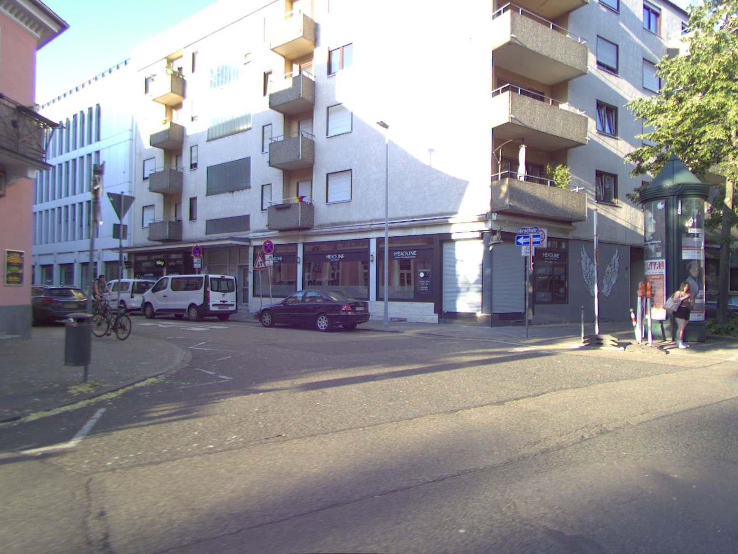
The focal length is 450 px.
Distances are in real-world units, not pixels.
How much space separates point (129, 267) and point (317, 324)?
20.9 m

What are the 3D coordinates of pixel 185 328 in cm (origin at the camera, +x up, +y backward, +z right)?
(-168, -1507, -622)

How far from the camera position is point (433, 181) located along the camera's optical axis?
18.2 metres

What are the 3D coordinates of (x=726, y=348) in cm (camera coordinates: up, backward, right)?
(-172, -1187, 893)

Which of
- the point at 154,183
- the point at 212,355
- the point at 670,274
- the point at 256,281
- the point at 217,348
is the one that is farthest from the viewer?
the point at 154,183

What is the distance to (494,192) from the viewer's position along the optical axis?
16645 mm

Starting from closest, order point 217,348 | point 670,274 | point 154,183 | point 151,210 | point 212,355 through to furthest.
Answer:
point 212,355, point 217,348, point 670,274, point 154,183, point 151,210

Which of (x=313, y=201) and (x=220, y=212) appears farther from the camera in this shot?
(x=220, y=212)

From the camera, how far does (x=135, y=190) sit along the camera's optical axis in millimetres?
30189

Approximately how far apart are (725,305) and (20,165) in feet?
73.6

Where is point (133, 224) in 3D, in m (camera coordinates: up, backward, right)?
(3.47, -30.15, -16.06)

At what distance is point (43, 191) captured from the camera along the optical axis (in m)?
37.8

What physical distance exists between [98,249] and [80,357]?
30388 millimetres

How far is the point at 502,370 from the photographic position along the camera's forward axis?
27.2 feet

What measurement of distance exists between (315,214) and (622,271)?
47.8 feet

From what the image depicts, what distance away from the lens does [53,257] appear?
36.3 metres

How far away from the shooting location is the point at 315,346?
11.2 metres

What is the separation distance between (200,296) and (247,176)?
8103 mm

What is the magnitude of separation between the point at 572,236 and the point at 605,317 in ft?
14.0

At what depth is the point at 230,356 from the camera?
9.52 meters

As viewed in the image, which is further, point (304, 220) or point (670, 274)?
point (304, 220)

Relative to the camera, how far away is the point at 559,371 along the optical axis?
821 centimetres

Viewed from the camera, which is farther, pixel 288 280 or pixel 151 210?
pixel 151 210
